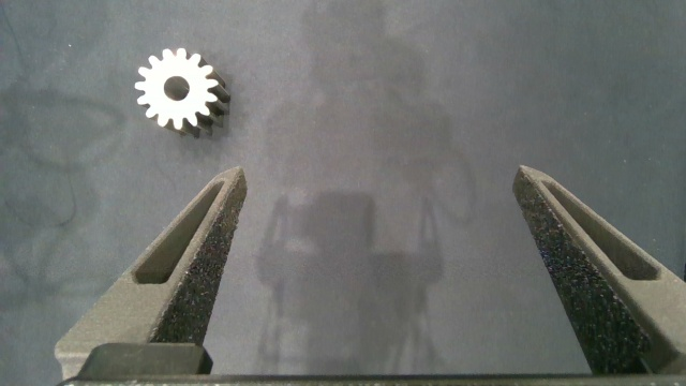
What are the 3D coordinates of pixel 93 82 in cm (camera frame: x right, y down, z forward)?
(-17.8, -7.8, 24.1)

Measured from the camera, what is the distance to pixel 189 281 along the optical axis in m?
0.080

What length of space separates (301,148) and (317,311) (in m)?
0.118

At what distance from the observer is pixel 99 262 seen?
0.784ft

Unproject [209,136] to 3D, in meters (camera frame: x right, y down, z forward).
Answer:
(-0.098, -0.040, 0.247)

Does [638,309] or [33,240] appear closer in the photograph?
[638,309]

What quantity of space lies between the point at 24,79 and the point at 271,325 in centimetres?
24.1

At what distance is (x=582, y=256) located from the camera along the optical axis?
0.281 feet

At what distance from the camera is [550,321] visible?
0.262 metres

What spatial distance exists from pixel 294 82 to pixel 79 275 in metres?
0.201

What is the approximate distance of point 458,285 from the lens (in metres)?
0.258

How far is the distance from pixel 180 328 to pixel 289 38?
0.745 feet

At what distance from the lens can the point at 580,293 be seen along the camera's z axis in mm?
87

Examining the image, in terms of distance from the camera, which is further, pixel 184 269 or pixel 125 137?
pixel 125 137

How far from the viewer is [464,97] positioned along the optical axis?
0.261 m

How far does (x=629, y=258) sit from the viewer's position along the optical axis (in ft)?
0.270

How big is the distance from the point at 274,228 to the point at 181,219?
0.158 meters

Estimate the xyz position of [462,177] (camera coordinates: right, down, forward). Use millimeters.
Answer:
(86, -12, 260)

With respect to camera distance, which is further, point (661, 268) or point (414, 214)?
point (414, 214)

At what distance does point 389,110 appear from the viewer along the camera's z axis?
257 millimetres

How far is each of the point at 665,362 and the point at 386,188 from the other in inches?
7.74
